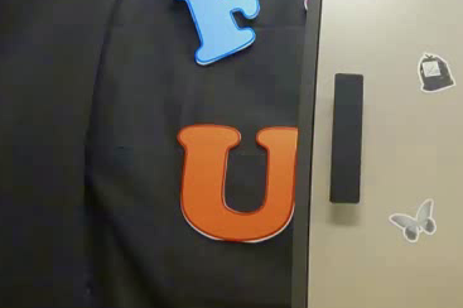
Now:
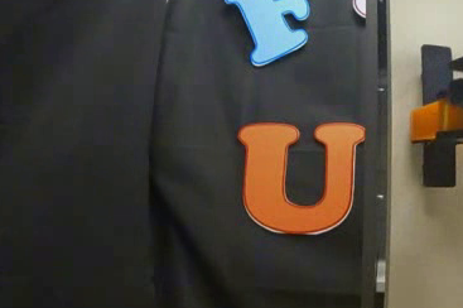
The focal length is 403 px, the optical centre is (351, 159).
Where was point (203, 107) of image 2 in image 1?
[144, 106]
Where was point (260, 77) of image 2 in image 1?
[204, 76]
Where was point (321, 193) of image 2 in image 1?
[261, 199]
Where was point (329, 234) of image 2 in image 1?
[267, 242]
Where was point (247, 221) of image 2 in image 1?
[184, 226]
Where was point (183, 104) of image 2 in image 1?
[124, 101]
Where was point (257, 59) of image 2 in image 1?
[202, 58]
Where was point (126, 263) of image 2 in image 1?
[62, 266]
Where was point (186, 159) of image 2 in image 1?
[123, 160]
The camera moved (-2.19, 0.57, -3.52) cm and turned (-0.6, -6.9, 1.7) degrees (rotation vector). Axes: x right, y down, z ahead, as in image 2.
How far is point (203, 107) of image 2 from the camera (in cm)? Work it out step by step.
Same point in image 1: (144, 106)
Lens distortion: too large to triangulate
Estimated depth ≈ 96.3 cm
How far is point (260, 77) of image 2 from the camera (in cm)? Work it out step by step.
Same point in image 1: (204, 76)
Lens distortion: too large to triangulate
Estimated depth ≈ 98.6 cm
